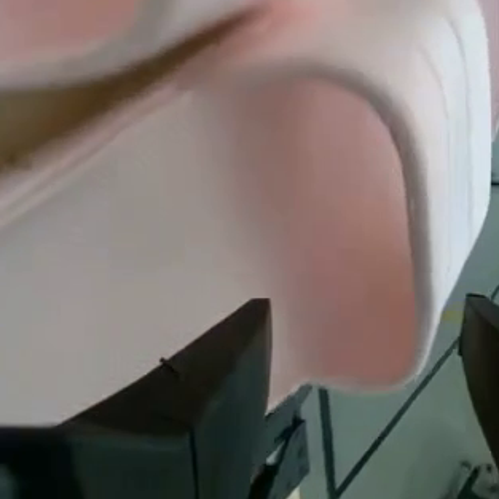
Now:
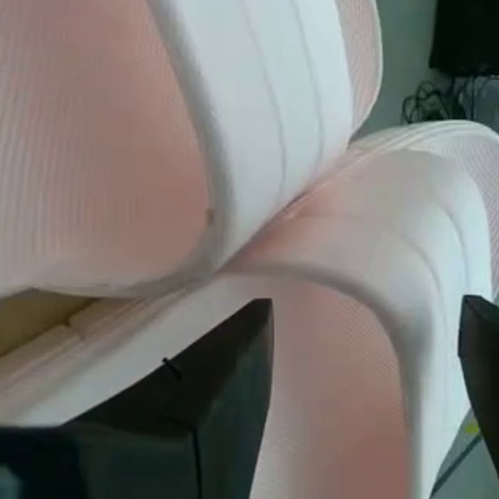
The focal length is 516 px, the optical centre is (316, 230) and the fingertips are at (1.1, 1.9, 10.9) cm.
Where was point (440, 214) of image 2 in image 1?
[441, 18]
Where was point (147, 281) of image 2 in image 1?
[77, 56]
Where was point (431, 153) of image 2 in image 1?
out of view
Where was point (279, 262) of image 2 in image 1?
[262, 60]
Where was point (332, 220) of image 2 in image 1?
[318, 18]
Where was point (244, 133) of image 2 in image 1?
out of view
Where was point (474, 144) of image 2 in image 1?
out of view
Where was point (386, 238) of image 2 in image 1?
[384, 34]
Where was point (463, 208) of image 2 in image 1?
[463, 17]
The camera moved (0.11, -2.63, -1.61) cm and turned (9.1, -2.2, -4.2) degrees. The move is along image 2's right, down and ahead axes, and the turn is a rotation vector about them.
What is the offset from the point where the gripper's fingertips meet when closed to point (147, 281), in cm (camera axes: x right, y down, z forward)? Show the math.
Same point in image 1: (77, 56)
Lens distortion: small
Without the rotation = (77, 56) rotated by (-9.1, 2.2, 4.2) degrees = (120, 130)
Disparity in y = 130 - 281 = -151 px
Pixels from centre = 130 - 230 = -100 px
Depth = (focal length × move down - pixels from centre × move ahead) / disparity = (516 × (-2.63) - (-100) × (-1.61)) / (-151) = (-1357.08 - 161) / (-151) = -1518.08 / (-151) = 10.1 cm
Right of the camera = (x - centre x) × depth / focal length = (147 - 316) × 10.1 / 516 = -3.3 cm
Down from the camera = (y - centre y) × depth / focal length = (281 - 230) × 10.1 / 516 = 1.0 cm
Offset = (right, down, depth) - fingertips = (-3.3, 1.0, 10.1) - (1.1, 1.9, 10.9) = (-4.4, -0.9, -0.8) cm
Between the fingers? maybe
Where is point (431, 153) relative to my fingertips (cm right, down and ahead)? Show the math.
Same point in image 1: out of view, so can't triangulate
Depth ≈ 15.8 cm
Right of the camera = (x - centre x) × depth / focal length = (431 - 316) × 15.8 / 516 = 3.5 cm
Down from the camera = (y - centre y) × depth / focal length = (153 - 230) × 15.8 / 516 = -2.4 cm
Offset = (right, down, depth) - fingertips = (3.5, -2.4, 15.8) - (1.1, 1.9, 10.9) = (2.4, -4.3, 4.9) cm
Between the fingers? no
